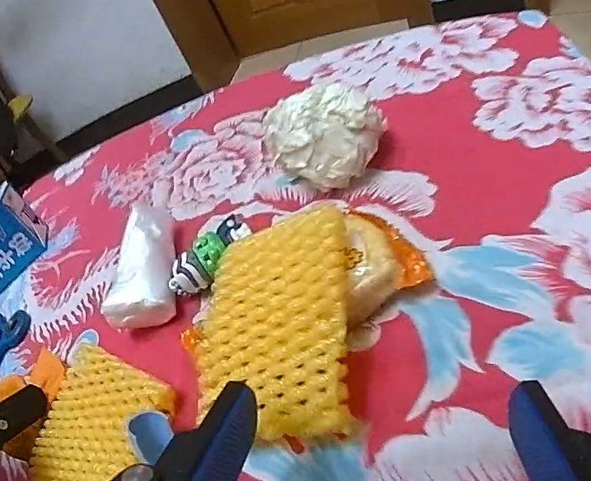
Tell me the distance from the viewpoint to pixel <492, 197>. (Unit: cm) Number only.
18.7

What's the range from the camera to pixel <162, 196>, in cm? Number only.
30.8

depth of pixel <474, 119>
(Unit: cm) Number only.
23.0

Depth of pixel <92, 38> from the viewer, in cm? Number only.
165.2

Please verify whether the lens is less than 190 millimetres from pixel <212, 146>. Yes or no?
no

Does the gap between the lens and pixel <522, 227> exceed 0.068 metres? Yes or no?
yes

